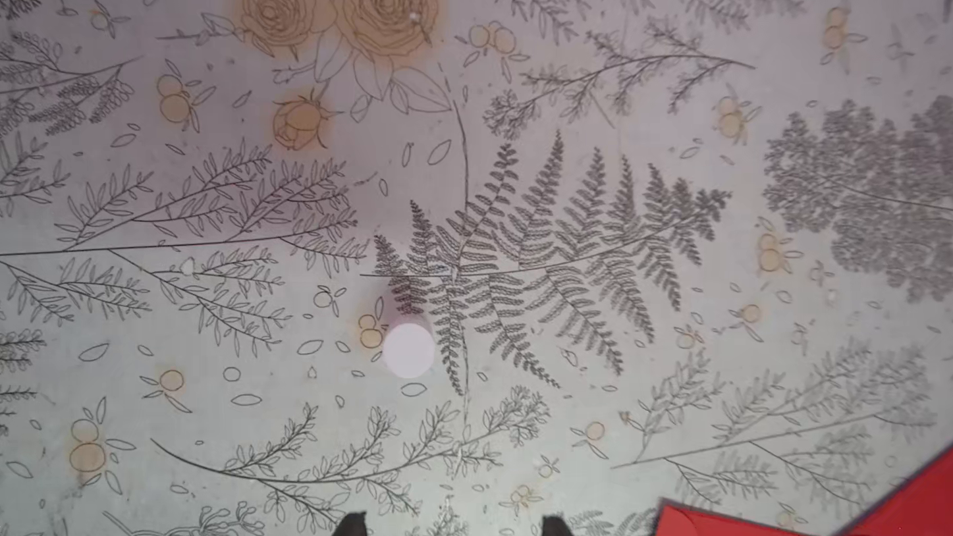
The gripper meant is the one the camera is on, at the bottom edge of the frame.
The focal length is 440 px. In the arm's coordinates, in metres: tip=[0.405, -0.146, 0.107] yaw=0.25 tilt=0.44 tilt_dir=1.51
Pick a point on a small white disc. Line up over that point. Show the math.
Small white disc: at (409, 350)
Spot straight below the gripper: (435, 399)
Offset right in the picture ≈ -0.011 m
Offset up in the picture ≈ 0.023 m
Picture right, in the arm's axes = (cos(yaw), sin(yaw)) = (cos(0.25), sin(0.25)) = (0.969, 0.247)
Picture up, in the arm's axes = (-sin(yaw), cos(yaw)) = (-0.247, 0.969)
Move = offset right · picture right + offset up · picture up = -0.011 · (0.969, 0.247) + 0.023 · (-0.247, 0.969) = (-0.016, 0.020) m
Goal = tip + move = (0.405, -0.146) + (-0.016, 0.020) = (0.389, -0.126) m
Length of the move = √((-0.016)² + 0.020²) = 0.026 m
Lined up before moving (within 0.02 m)? 0.026 ≥ 0.02, so no
